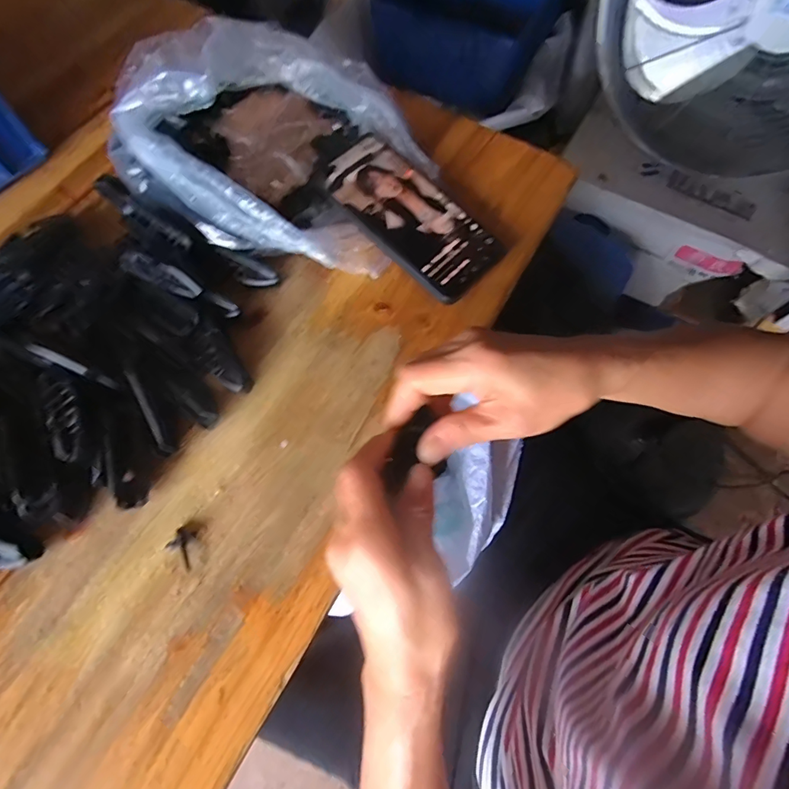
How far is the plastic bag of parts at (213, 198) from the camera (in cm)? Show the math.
Opposite edges: (133, 46), (436, 178)
Real span parallel to the image plane ≈ 28.2 cm
Apparent span = √((436 - 133)² + (178 - 46)²) = 331 px
Focal length ≈ 450 px
Depth = focal length · real span / apparent span = 450 · 28.2 / 331 = 38.3 cm
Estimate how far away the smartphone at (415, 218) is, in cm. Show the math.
Opposite edges: (342, 153), (479, 280)
Real span parallel to the image plane ≈ 15.9 cm
Apparent span = √((479 - 342)² + (280 - 153)²) = 187 px
Depth = focal length · real span / apparent span = 450 · 15.9 / 187 = 38.3 cm
